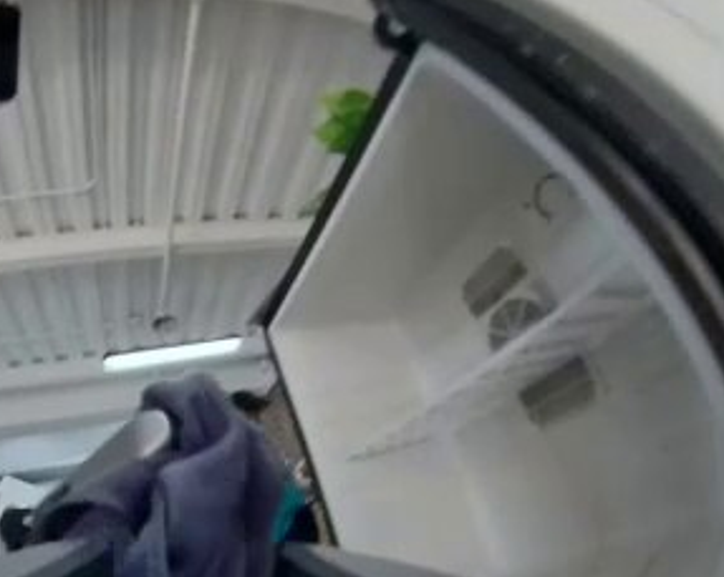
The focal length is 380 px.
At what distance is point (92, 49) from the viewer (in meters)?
1.345

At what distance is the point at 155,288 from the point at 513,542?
292.3 cm

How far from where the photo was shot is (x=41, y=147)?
1.483 metres

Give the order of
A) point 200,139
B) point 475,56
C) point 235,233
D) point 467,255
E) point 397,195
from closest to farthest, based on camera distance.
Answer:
point 475,56
point 397,195
point 467,255
point 200,139
point 235,233

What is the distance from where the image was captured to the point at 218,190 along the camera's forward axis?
236.8 cm

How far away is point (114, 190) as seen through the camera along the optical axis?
194.1 centimetres

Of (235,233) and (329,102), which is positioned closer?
(329,102)

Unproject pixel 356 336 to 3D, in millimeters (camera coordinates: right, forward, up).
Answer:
(-6, 573, -69)

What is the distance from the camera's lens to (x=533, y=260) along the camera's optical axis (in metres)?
0.456

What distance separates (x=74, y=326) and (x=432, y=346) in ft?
10.210

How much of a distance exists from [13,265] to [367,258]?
2.355m

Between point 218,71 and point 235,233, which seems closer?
point 218,71

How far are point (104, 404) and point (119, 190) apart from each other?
2.283 metres

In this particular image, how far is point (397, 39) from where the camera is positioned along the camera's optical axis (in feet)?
0.977

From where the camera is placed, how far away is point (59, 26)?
1.182 metres

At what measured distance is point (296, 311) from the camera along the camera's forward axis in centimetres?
49.3

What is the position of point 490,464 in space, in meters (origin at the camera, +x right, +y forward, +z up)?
(0.177, 0.483, -0.213)

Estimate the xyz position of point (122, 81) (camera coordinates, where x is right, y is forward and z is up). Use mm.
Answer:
(-1039, 1537, 1078)

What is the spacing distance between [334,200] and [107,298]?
284.7cm

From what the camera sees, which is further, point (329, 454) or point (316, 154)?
point (316, 154)

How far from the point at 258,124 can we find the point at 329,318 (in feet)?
6.488

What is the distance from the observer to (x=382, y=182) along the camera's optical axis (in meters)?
0.384

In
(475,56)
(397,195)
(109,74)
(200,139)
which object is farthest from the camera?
(200,139)
